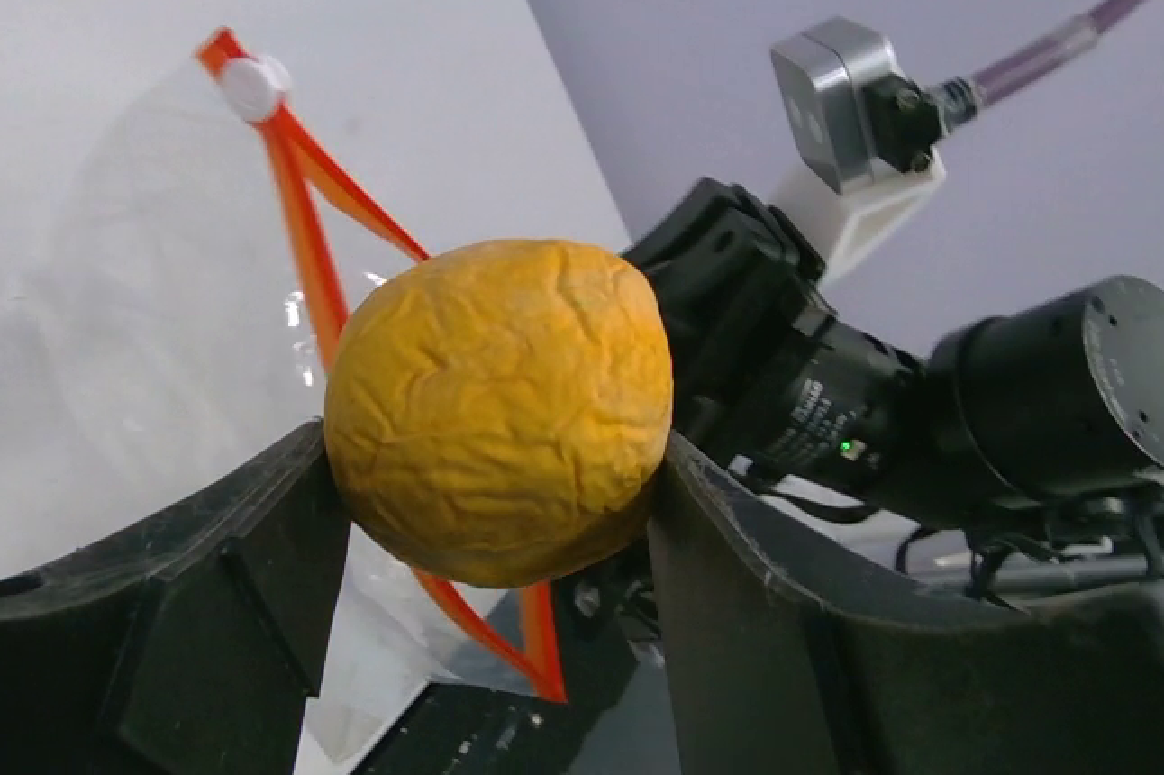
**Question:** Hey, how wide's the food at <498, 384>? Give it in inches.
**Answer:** The breadth of the food at <498, 384> is about 2.1 in.

